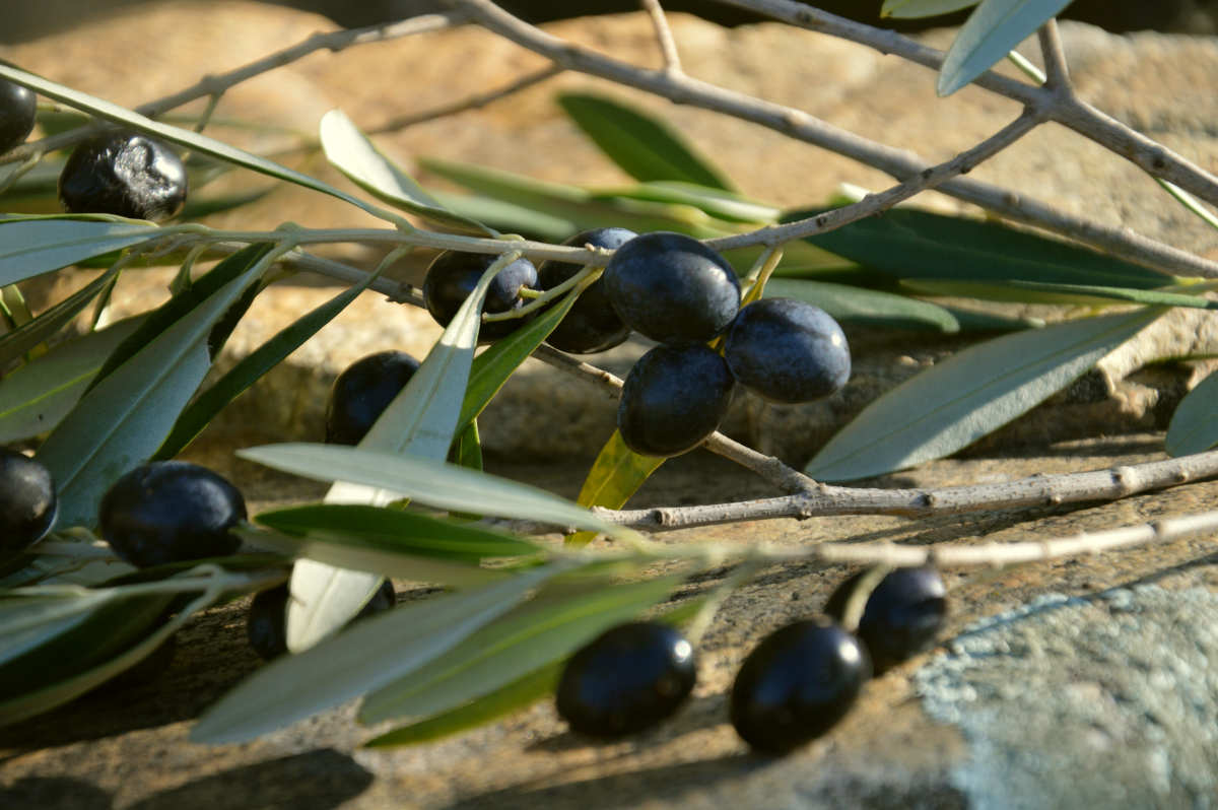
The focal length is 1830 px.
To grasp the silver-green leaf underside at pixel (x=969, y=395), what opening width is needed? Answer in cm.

Around 1.3 cm.

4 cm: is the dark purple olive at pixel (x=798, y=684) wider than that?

No.

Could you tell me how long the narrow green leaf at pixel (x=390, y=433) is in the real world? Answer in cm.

Around 5.4 cm.

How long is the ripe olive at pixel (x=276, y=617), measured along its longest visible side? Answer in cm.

Around 1.9 cm.

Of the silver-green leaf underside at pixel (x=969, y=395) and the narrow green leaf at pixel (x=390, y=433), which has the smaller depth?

The narrow green leaf.

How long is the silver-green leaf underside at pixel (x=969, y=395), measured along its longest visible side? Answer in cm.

Around 5.9 cm.

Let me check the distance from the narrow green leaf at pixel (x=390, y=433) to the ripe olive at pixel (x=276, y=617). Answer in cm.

Around 2.6 cm.

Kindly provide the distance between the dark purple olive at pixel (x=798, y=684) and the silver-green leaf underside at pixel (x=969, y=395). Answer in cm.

Around 9.7 cm.

